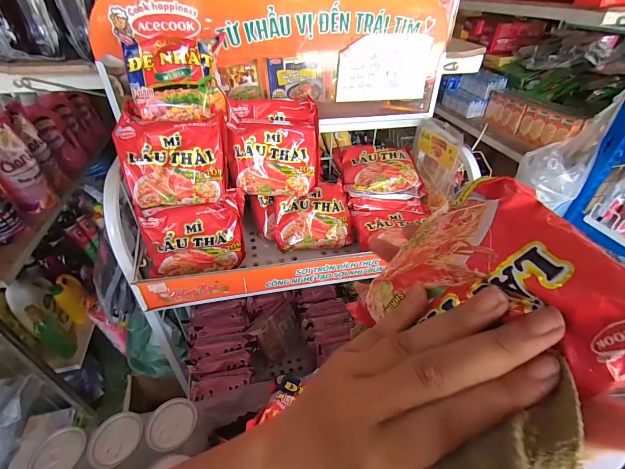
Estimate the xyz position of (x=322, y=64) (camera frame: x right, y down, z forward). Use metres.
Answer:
(0.016, -0.255, 0.474)

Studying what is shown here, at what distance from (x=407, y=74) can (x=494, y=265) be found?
0.462 m

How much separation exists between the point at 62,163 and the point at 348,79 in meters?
1.683

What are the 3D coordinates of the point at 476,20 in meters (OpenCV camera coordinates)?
(0.871, -1.140, 1.671)

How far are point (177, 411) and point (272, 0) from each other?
0.522m

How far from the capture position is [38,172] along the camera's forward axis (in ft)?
4.102

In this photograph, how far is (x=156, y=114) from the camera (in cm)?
40.3

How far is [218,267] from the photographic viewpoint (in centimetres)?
46.7

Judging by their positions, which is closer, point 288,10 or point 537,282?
point 537,282

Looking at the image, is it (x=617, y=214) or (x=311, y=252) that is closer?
(x=311, y=252)

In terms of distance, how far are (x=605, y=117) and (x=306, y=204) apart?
3.545 ft

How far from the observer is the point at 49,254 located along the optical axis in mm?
1544

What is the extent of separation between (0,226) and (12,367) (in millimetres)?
479

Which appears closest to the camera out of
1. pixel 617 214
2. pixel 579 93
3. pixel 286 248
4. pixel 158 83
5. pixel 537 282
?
pixel 537 282

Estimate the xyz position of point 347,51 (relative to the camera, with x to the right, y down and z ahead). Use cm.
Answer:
(5.3, -27.4, 46.9)

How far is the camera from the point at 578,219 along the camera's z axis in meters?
1.134

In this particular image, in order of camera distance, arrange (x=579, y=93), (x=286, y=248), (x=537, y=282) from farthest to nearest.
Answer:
(x=579, y=93) > (x=286, y=248) > (x=537, y=282)

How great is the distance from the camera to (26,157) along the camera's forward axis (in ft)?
4.012

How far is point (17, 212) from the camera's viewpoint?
115.1 cm

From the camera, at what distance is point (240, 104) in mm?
466

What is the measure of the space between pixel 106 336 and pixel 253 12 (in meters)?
1.659

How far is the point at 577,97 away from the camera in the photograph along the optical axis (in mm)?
1276
